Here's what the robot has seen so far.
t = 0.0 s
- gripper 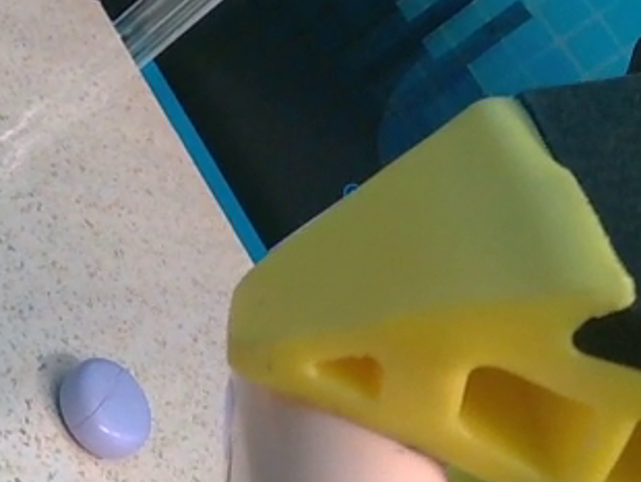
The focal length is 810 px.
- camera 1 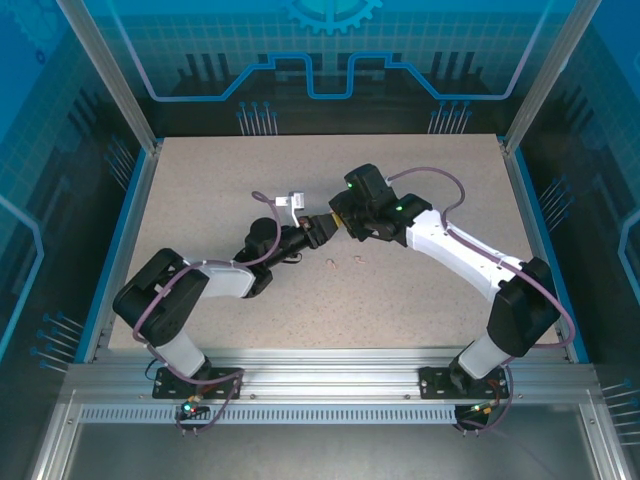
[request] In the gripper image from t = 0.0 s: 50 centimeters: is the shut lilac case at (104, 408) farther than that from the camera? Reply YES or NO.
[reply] NO.
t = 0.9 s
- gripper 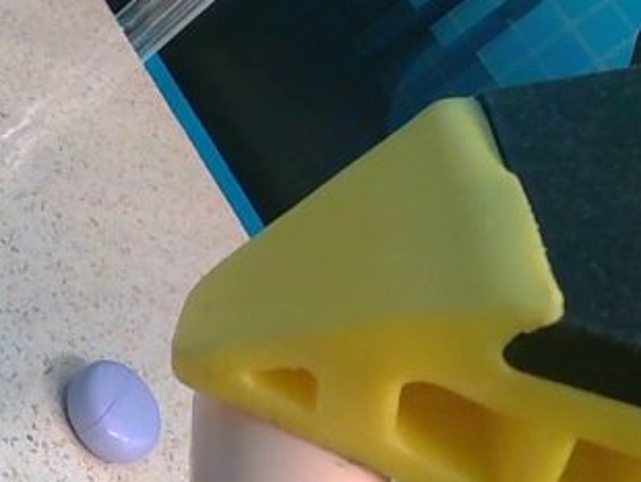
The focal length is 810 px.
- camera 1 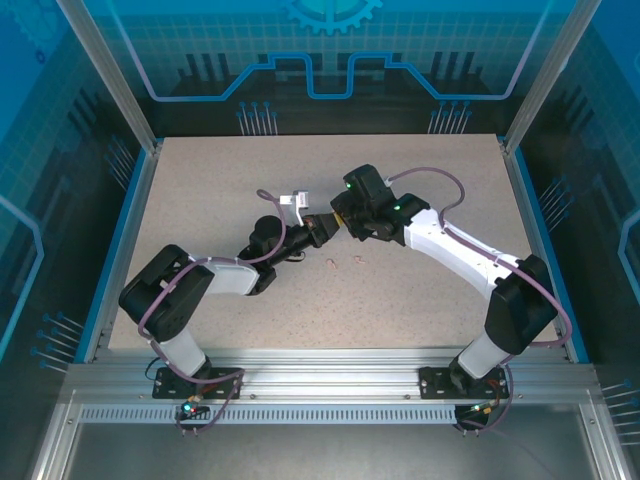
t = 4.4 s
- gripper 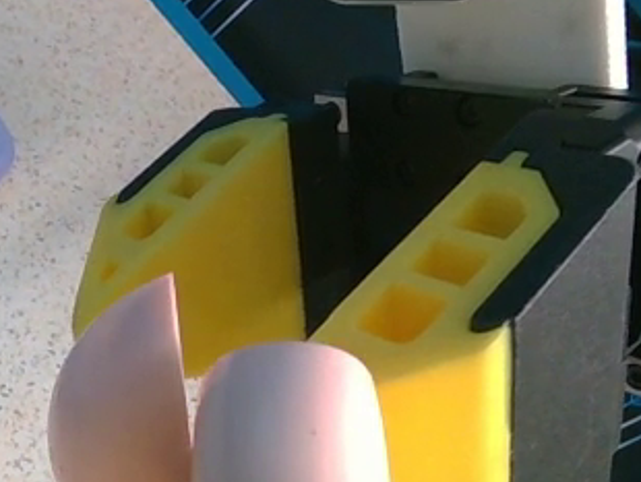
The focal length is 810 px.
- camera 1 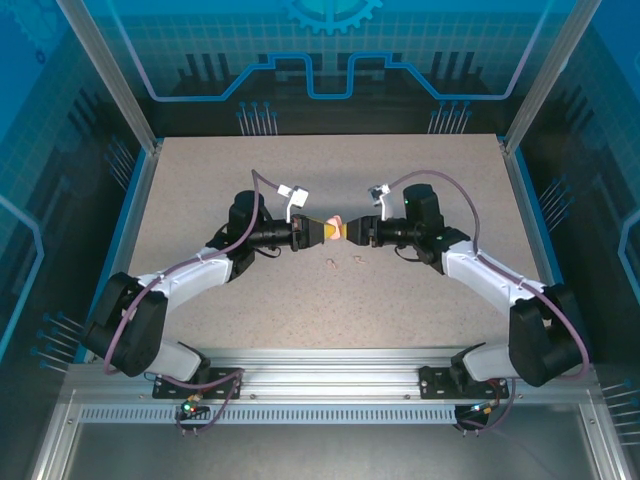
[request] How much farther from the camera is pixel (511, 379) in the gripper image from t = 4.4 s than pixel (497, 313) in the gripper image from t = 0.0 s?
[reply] 4.4 centimeters.
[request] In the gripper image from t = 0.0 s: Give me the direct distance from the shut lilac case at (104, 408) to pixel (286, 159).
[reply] ~42.2 centimeters.
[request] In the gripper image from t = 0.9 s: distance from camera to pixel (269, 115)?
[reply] ~75.0 centimeters.
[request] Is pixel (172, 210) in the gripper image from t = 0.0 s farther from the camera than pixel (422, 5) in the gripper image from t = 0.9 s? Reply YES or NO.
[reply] NO.
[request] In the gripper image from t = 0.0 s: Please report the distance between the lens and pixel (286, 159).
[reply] ~75.2 centimeters.
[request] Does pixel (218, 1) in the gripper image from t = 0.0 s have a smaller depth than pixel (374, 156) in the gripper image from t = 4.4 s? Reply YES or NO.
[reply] NO.
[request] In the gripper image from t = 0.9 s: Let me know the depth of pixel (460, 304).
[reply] ~6.1 centimeters.
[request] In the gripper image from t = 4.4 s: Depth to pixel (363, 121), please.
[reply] ~17.9 centimeters.
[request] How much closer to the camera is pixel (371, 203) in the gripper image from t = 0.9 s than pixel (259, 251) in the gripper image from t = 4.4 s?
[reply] 9.2 centimeters.
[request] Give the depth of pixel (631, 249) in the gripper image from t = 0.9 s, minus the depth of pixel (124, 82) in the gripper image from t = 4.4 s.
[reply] -48.1 centimeters.
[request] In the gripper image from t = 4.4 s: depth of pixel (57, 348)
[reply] ~36.8 centimeters.
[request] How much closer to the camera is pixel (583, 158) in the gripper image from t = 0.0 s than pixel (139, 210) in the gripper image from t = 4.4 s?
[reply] 8.4 centimeters.
